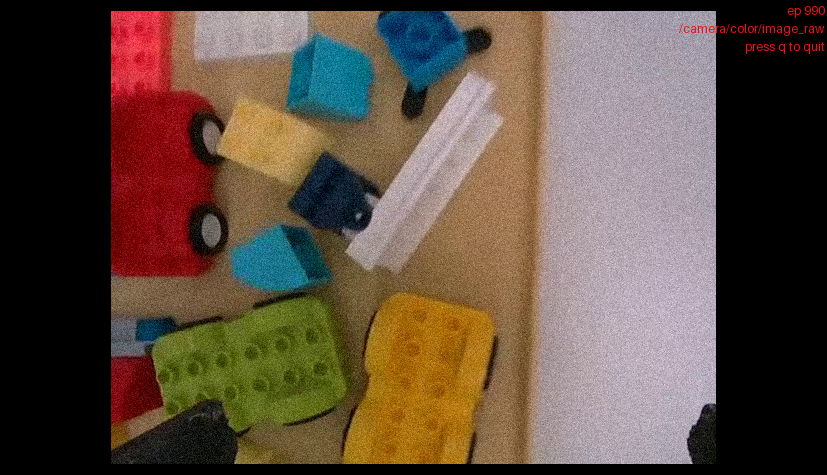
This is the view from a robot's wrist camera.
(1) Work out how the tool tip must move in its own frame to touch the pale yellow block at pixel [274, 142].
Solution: left 92 mm, up 20 mm, forward 167 mm
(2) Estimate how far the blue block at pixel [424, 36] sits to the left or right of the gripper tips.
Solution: left 16 mm
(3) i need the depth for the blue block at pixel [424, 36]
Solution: 226 mm
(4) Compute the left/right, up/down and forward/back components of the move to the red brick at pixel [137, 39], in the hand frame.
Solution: left 176 mm, up 66 mm, forward 215 mm
